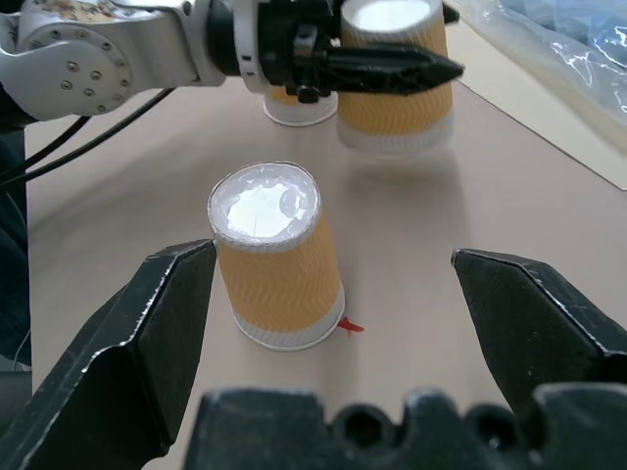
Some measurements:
depth of the spot at pixel 177,159
32.7 centimeters
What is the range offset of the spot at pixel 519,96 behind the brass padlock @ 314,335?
No brass padlock in view
does the camera sit more than 40 centimeters from the cup @ 276,262
True or false?
False
How far into the scene is the spot at pixel 596,227, counting from the camera?
25.6 centimeters
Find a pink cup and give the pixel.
Pink cup not visible
